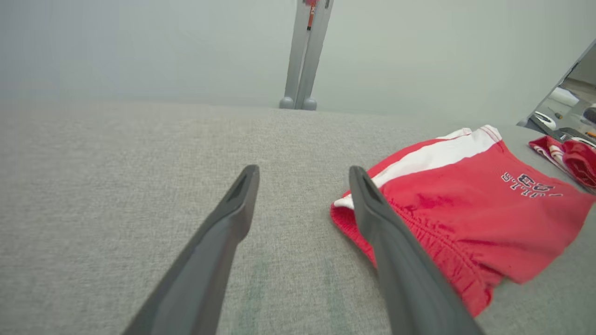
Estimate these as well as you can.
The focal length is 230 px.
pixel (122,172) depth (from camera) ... 19.7 cm
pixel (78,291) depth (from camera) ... 12.9 cm
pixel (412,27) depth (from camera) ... 57.7 cm
